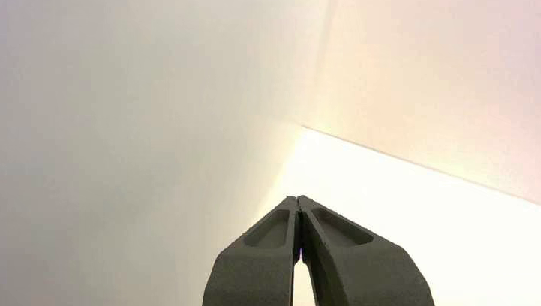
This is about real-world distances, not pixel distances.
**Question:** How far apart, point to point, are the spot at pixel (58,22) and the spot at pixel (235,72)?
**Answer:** 18.8 cm.

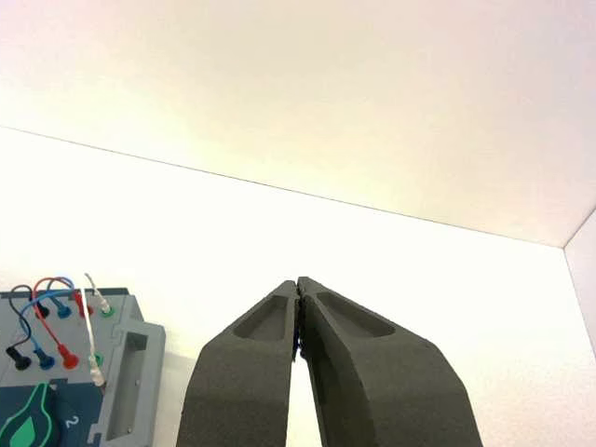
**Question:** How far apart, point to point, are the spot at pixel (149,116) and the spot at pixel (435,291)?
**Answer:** 53.7 cm.

